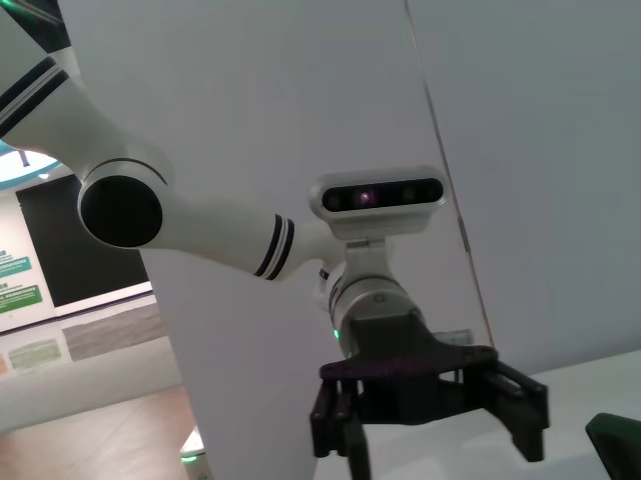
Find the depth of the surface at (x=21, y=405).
443.9cm or so.
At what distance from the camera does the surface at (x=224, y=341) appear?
About 79.0cm from the camera.
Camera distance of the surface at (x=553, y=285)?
Approximately 77.8cm.
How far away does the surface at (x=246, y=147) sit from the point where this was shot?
I'd say 75.3cm.
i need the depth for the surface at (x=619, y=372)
Its depth is about 72.2cm.
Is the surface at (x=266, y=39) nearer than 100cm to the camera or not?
Yes
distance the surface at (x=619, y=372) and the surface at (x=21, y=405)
Just about 463.0cm.
